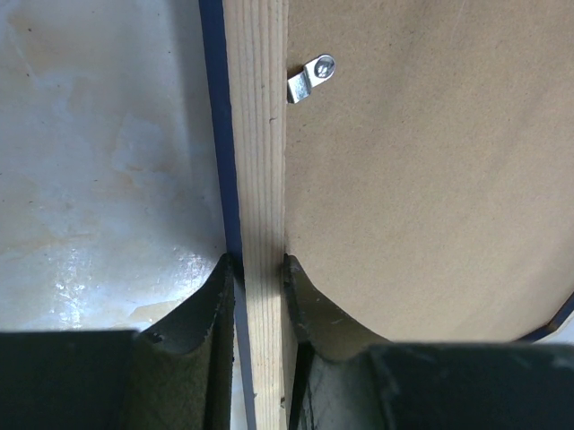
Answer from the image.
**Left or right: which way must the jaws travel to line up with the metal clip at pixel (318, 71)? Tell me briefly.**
Right, that's it.

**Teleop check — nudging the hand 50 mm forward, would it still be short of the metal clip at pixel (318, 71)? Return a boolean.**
False

